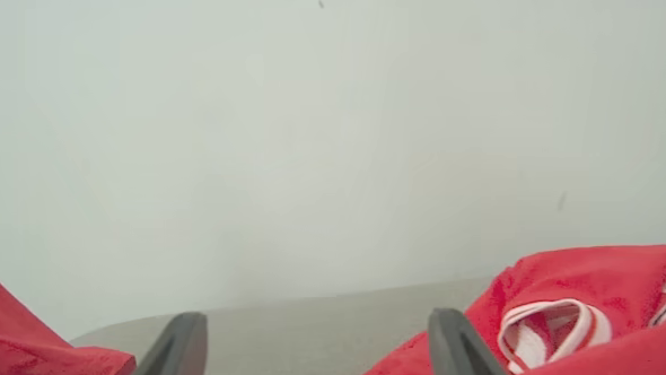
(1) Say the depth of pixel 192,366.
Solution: roughly 0.097 metres
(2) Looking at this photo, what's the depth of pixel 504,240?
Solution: roughly 0.605 metres
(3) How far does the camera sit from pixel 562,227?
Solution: roughly 0.577 metres
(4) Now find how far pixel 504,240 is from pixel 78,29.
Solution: roughly 0.578 metres
